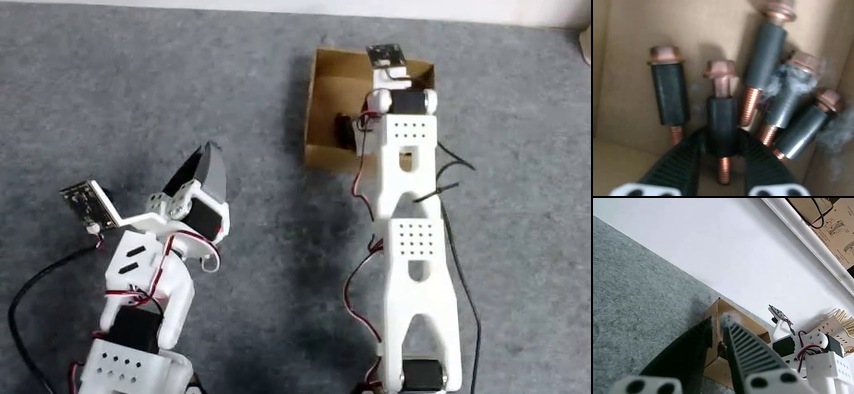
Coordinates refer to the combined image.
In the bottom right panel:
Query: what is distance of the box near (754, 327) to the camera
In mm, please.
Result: about 437 millimetres
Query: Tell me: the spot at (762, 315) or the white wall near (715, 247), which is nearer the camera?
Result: the white wall near (715, 247)
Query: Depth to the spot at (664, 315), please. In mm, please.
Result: about 324 millimetres
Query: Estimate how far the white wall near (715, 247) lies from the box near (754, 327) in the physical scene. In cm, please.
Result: about 21.5 centimetres
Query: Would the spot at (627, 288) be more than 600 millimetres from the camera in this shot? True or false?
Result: false
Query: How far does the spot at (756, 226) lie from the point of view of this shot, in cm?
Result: about 42.1 centimetres
